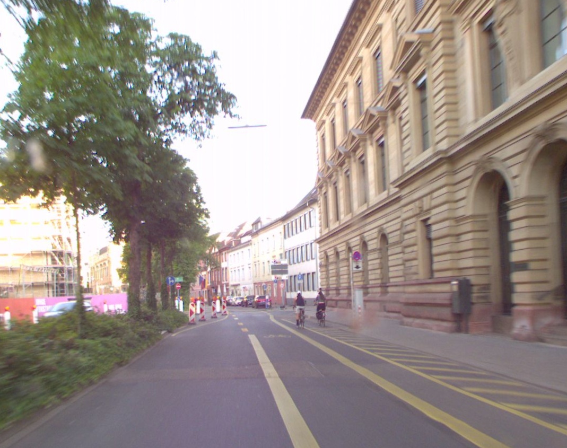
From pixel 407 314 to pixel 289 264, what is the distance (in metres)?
46.5

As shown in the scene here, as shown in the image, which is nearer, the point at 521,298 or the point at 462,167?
the point at 521,298

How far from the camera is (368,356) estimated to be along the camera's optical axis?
12.1 metres

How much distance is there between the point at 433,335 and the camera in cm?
1624

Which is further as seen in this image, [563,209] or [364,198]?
[364,198]

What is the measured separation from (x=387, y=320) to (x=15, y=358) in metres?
19.5

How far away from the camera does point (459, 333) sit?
16060mm

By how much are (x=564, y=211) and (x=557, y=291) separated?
440cm

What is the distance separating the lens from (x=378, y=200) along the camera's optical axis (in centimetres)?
2738

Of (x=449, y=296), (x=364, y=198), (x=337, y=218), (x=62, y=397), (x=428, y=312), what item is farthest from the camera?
(x=337, y=218)

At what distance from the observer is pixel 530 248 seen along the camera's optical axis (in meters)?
13.4

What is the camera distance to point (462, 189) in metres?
16.8

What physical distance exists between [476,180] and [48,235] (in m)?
59.2

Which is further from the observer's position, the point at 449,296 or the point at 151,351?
the point at 449,296

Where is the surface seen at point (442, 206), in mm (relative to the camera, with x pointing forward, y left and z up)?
(17854, -5190, 482)

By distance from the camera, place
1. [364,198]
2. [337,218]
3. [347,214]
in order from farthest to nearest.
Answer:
[337,218] → [347,214] → [364,198]

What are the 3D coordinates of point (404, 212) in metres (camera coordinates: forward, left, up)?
(21.27, -4.75, 0.36)

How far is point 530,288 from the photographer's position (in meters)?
13.4

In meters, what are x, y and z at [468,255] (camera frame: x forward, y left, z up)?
(16.56, -5.67, -1.05)

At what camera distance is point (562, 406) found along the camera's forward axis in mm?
6783

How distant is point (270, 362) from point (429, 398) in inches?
179

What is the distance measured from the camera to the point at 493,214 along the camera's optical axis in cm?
1633

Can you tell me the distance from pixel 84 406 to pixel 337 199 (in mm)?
32457
